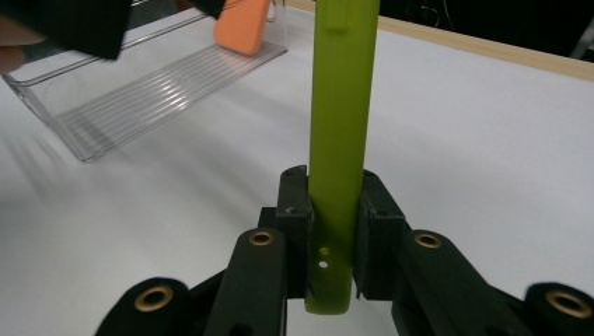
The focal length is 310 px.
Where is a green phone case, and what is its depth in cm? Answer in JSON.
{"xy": [342, 105], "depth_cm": 7.5}
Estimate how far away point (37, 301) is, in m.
0.170
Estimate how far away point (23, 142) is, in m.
0.276
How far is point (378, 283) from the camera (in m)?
0.078
